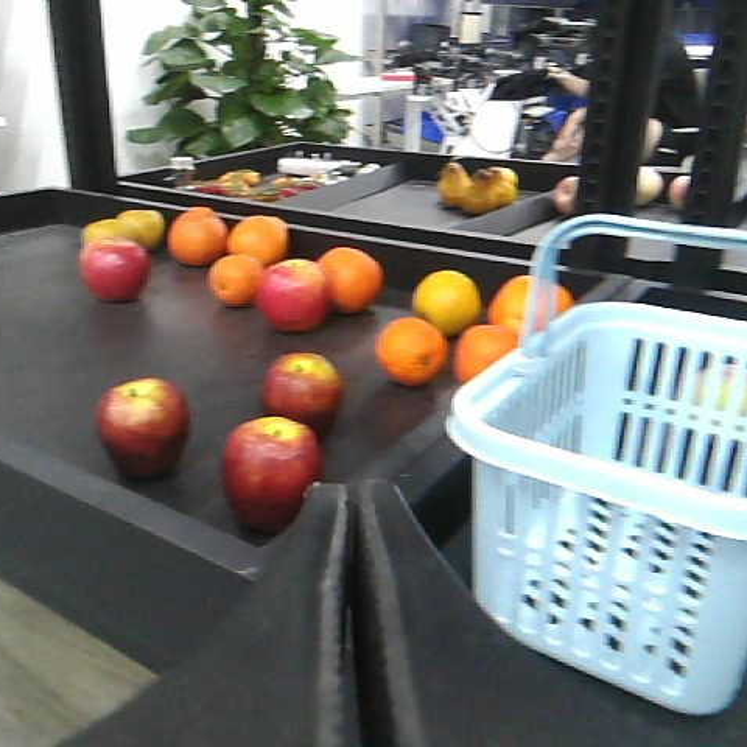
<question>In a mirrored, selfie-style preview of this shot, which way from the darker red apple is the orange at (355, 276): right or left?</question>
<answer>left</answer>
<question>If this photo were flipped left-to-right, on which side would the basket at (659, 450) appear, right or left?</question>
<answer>left</answer>
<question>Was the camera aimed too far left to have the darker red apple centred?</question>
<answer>no</answer>
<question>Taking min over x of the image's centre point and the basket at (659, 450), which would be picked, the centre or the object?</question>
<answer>the centre</answer>
